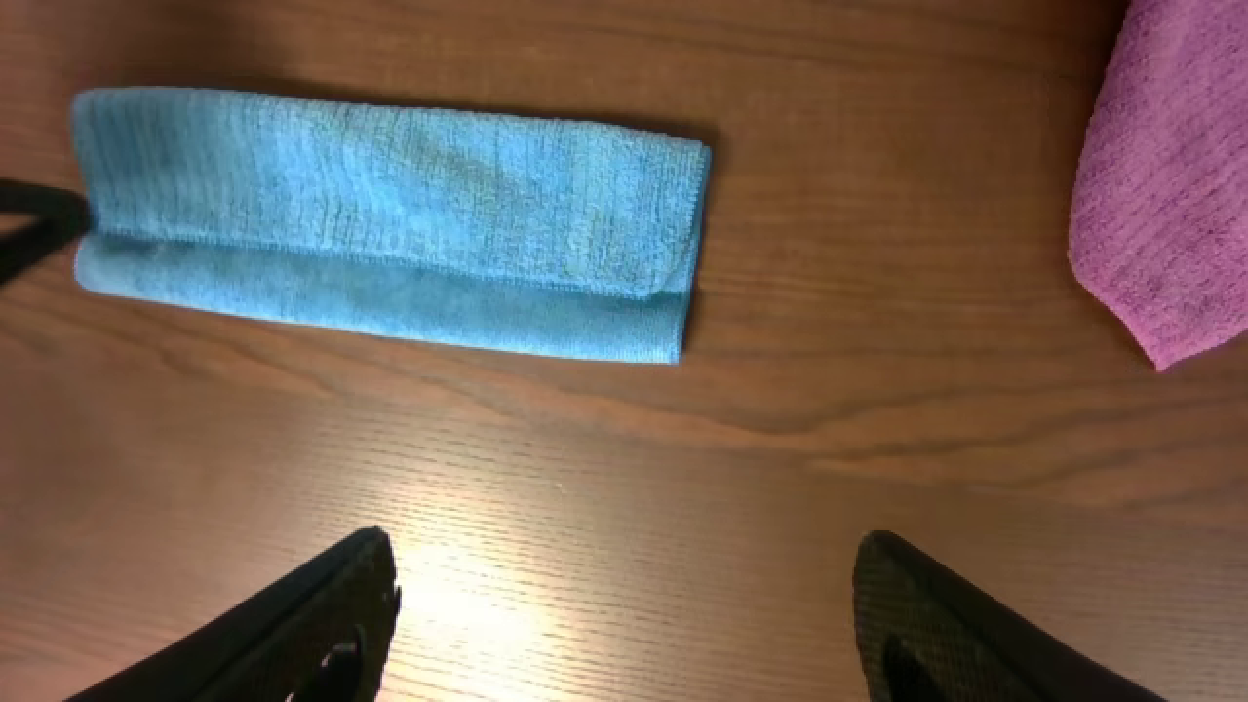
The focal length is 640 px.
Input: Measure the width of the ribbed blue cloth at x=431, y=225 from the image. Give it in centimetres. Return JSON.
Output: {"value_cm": 10.9}
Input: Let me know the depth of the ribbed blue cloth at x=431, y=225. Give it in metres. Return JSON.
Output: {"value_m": 0.308}
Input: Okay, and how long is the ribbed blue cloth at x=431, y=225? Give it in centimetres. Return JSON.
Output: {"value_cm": 31.1}
